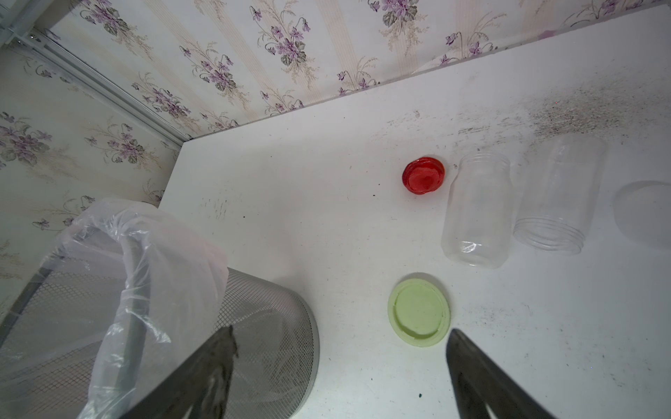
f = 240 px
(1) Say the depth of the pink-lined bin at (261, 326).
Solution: Looks like 26.8 cm.
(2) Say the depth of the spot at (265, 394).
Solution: Looks like 25.9 cm.
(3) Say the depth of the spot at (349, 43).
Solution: Looks like 48.2 cm.
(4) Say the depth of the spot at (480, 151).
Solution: Looks like 36.9 cm.
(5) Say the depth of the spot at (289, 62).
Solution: Looks like 53.4 cm.
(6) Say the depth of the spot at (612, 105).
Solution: Looks like 32.1 cm.
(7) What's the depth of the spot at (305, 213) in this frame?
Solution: Around 46.5 cm.
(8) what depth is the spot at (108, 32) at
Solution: About 52.3 cm from the camera.
